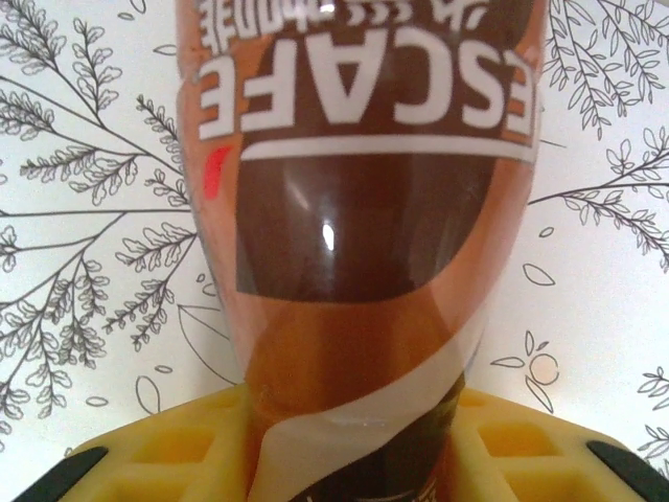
Can you tell me whether point (415, 380) or point (0, 221) is closer to the camera? Answer in JSON. -> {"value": "point (415, 380)"}
What's the straight distance from point (81, 213) over to point (169, 438) in meters? Answer in JSON. -> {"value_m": 0.057}
How far is point (169, 438) from where the picture was taken in meters? Answer in JSON. -> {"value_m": 0.071}
How far does the camera sit from point (515, 298) in meters? Answer in JSON. -> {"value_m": 0.101}
Measure how far point (0, 221) and point (369, 184) are from each other. Report lengths in meters. Answer in JSON. -> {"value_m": 0.094}
What depth does the camera see point (646, 170) at in meters? Answer in JSON. -> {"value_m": 0.105}
the depth at point (81, 213) in meters? Answer in JSON. -> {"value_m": 0.094}
